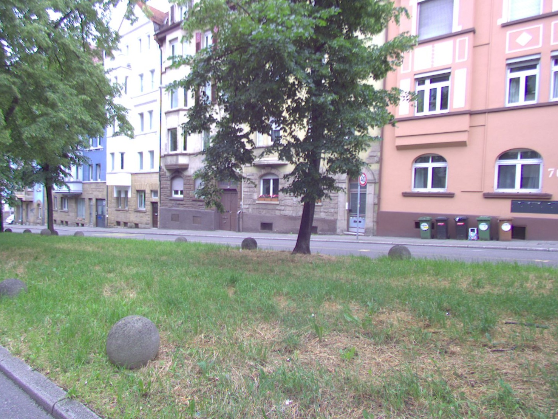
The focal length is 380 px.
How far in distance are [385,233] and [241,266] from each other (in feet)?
39.7

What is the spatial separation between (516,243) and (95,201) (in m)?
34.5

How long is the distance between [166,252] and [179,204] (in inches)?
739

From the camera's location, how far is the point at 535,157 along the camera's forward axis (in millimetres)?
15245

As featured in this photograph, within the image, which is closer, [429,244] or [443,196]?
[429,244]

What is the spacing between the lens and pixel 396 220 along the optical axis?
17.9 meters

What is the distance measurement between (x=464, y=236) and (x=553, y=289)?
11.3 m

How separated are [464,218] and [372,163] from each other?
10279 millimetres

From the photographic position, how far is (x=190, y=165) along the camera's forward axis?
88.4 feet

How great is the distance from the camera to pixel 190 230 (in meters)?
26.9

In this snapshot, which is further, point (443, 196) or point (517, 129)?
point (443, 196)

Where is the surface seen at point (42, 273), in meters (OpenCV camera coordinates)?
(-4.80, 1.27, 7.24)

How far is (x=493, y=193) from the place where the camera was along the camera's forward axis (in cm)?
1579

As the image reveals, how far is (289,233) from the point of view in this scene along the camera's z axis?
71.0ft

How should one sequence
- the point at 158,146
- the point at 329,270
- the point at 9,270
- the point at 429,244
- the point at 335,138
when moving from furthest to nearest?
the point at 158,146 > the point at 429,244 > the point at 9,270 > the point at 335,138 > the point at 329,270

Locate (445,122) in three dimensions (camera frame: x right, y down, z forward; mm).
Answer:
(6937, -3554, 16582)

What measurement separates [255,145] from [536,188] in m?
12.2

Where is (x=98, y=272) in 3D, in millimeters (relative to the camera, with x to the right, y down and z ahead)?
(-3587, 1227, 7187)

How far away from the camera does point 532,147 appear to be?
15091mm

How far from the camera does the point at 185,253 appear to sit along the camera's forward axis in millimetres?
9054

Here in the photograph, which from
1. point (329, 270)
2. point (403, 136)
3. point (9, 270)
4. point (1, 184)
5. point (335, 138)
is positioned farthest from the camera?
point (1, 184)

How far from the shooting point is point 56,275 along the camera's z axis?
7090 millimetres

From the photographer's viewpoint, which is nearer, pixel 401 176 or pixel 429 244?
pixel 429 244
